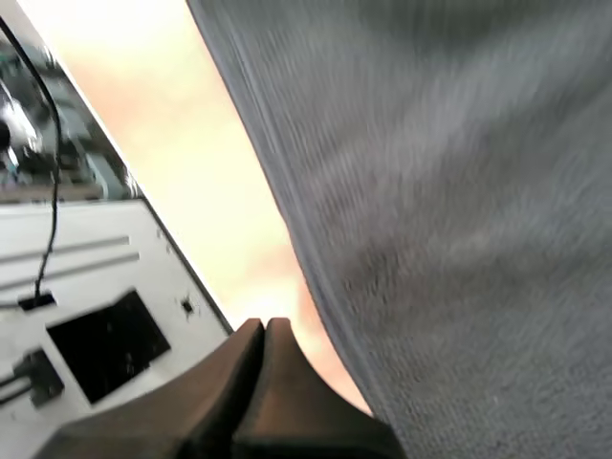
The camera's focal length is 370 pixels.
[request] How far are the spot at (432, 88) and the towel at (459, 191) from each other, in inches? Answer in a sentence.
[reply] The direct distance between the spot at (432, 88) and the towel at (459, 191) works out to 1.2 in.
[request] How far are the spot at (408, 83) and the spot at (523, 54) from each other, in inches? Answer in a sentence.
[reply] The direct distance between the spot at (408, 83) and the spot at (523, 54) works out to 1.2 in.
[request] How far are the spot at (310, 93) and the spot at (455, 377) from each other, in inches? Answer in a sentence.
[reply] The direct distance between the spot at (310, 93) and the spot at (455, 377) works out to 4.1 in.
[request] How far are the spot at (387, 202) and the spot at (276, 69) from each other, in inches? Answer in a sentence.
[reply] The direct distance between the spot at (387, 202) and the spot at (276, 69) works out to 2.2 in.
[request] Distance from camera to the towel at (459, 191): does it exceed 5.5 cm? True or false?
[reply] true
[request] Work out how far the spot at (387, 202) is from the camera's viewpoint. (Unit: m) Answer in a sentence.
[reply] The distance from the camera to the spot at (387, 202) is 0.118 m.
